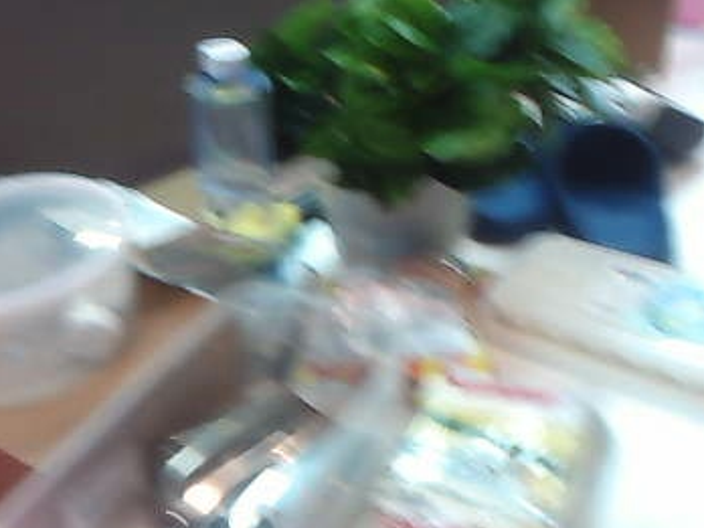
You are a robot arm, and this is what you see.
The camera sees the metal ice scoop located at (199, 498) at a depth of 0.56 m.
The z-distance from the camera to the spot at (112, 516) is 0.58 m.
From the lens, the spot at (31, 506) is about 0.50 m away.
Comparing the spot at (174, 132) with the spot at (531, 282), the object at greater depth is the spot at (174, 132).
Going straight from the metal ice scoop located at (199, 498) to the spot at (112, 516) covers 0.06 m.
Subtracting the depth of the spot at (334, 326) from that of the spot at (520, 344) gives 0.10 m.
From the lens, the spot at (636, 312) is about 0.71 m away.
